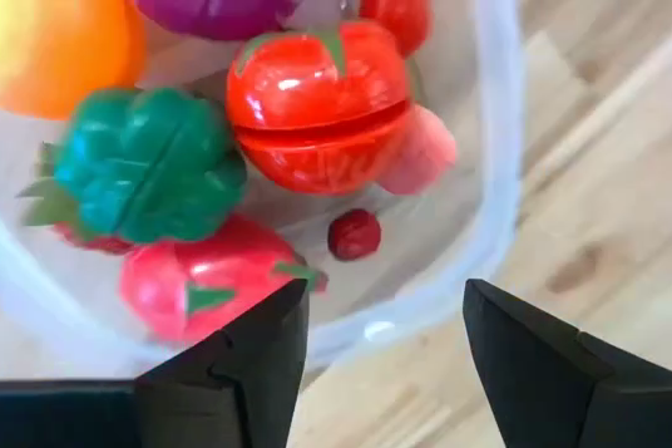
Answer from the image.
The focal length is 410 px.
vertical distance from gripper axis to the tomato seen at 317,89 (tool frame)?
Up: 5.4 centimetres
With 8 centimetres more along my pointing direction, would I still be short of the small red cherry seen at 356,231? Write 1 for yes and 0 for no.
0
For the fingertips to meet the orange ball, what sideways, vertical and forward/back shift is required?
Left: 8.8 centimetres / up: 6.3 centimetres / forward: 1.2 centimetres
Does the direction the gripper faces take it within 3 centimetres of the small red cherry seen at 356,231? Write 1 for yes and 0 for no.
1
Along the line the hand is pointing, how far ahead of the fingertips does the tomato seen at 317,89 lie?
About 0.9 centimetres
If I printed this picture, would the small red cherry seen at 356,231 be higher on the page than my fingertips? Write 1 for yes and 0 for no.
1
